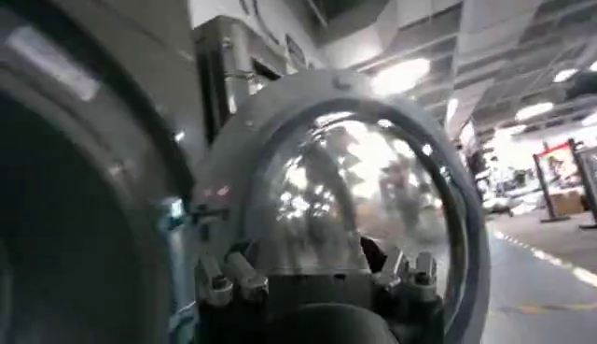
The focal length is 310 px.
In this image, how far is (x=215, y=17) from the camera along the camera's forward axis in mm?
596

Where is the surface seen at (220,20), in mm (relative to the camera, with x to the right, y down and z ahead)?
(-152, -300, 591)

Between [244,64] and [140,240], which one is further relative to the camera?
[244,64]

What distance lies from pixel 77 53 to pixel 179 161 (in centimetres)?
16.1

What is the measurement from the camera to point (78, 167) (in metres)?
0.315

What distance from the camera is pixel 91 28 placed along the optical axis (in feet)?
1.061

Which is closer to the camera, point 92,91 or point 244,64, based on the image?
point 92,91

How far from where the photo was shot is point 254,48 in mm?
636

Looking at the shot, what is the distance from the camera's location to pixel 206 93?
1.892 ft

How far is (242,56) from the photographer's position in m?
0.596

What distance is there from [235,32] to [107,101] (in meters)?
0.335

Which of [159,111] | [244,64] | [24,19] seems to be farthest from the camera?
[244,64]

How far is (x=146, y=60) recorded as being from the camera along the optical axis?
389 millimetres

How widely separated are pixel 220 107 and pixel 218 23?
0.169m

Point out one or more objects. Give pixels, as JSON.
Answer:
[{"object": "dryer door", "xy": [365, 197]}]

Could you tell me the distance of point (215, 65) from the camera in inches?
22.84

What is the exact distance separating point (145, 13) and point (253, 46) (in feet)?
0.853

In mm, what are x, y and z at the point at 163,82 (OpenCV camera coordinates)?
(-181, -124, 409)
